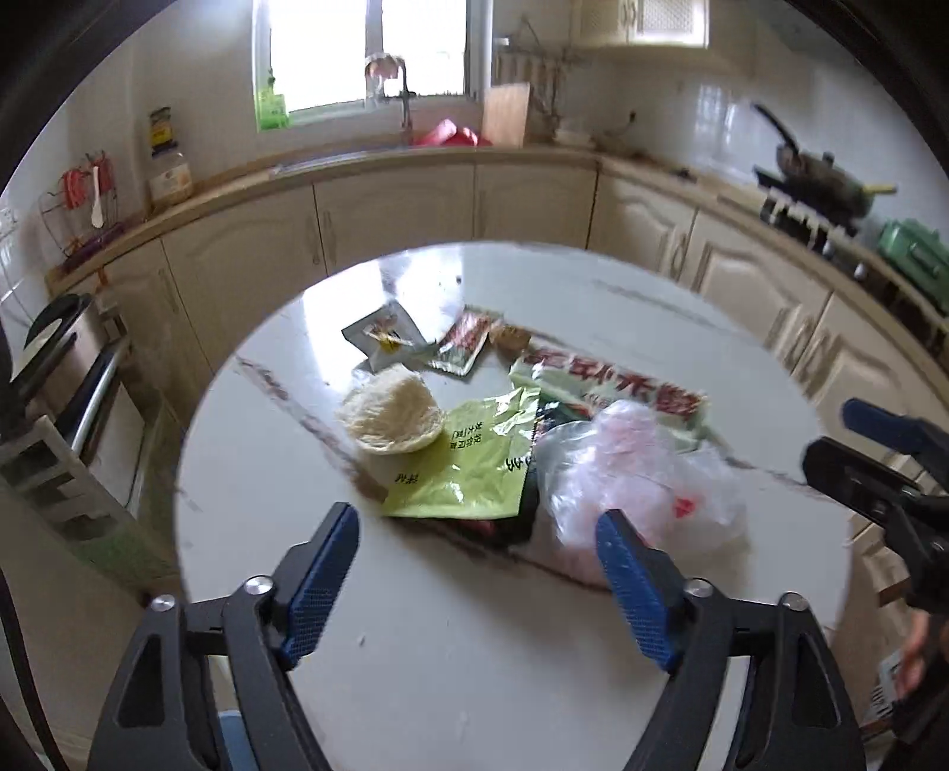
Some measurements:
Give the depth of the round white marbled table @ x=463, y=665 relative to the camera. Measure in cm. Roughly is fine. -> Its depth is about 15 cm.
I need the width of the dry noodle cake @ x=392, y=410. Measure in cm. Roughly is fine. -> roughly 6 cm
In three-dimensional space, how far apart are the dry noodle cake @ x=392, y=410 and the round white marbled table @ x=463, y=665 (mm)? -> About 154 mm.
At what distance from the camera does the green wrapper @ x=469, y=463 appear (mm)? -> It's 201 mm away.
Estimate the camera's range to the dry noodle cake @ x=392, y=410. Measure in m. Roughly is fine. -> Estimated at 0.23 m.
